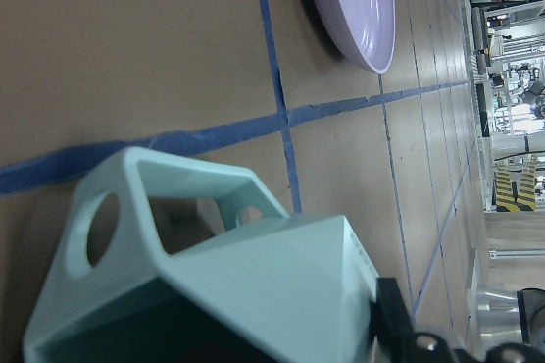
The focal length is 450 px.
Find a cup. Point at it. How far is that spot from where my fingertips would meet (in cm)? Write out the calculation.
Where the fingertips would meet: pixel (351, 306), depth ≈ 16.0 cm
Cup: pixel (244, 289), depth ≈ 10.7 cm
Forward = object depth − fingertip depth = 10.7 − 16.0 = -5.3 cm
Right of the fingertips ≈ -2.9 cm
Down from the fingertips ≈ -2.3 cm
Straight-line distance = √(forward² + right² + down²) = √((-5.3)² + (-2.9)² + (-2.3)²) = 6.5 cm
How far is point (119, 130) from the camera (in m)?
0.149
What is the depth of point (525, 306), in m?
0.998
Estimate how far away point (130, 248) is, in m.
0.104
